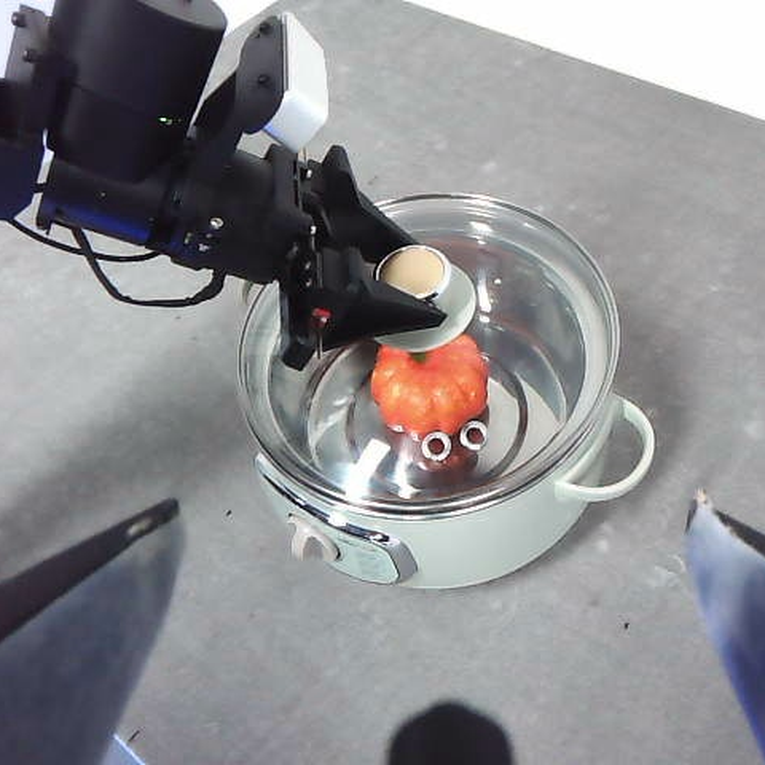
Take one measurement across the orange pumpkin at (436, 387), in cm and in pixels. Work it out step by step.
Real span ≈ 7.9 cm
Opposite edges: (373, 396), (487, 380)
Span in pixels = sqrt((487 - 373)^2 + (396 - 380)^2) = 115 px
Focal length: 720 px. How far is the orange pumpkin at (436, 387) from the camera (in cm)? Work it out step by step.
Distance from the camera = focal length * real span / span in pixels = 720 * 7.9 / 115 = 49.5 cm
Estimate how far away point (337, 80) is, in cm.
85.3
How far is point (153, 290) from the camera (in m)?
0.694
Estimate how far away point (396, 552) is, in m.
0.417
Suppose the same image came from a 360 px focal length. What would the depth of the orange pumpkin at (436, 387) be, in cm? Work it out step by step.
Distance from the camera = focal length * real span / span in pixels = 360 * 7.9 / 115 = 24.7 cm
